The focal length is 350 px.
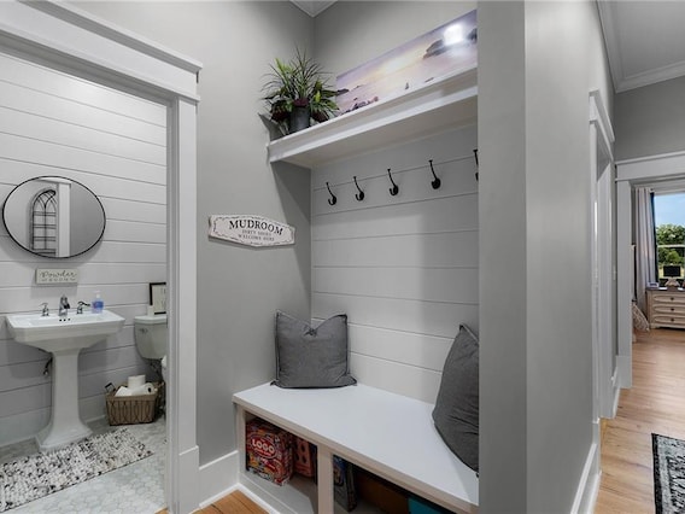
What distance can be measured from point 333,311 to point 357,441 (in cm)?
91

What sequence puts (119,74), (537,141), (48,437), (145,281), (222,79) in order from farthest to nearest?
(145,281) → (48,437) → (222,79) → (119,74) → (537,141)

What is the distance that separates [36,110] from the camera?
2458mm

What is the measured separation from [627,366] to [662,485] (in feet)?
5.49

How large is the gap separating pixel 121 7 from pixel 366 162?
1.34m

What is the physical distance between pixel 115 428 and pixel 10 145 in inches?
84.5

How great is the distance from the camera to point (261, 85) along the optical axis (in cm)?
202

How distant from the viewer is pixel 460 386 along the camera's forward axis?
1.39m

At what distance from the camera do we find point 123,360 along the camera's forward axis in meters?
2.89

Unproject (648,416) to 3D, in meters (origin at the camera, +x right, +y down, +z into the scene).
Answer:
(2.30, 1.21, 2.76)

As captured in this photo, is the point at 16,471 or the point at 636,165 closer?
the point at 16,471

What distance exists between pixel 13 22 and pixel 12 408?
8.03 ft

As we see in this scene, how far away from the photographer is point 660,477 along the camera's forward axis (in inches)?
79.0

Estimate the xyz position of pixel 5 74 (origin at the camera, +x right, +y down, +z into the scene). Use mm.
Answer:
(-2340, -1266, 2343)

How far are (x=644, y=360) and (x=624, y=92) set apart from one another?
311 centimetres

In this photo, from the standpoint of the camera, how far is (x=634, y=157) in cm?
322

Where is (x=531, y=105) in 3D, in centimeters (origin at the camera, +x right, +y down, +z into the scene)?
(51, -41, 97)

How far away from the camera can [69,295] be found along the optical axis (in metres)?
2.59

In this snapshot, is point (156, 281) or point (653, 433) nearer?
point (653, 433)

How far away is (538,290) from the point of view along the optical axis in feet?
3.32

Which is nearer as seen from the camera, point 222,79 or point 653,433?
point 222,79

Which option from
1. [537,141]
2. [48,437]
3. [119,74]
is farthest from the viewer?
[48,437]

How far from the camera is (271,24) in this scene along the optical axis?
210 centimetres
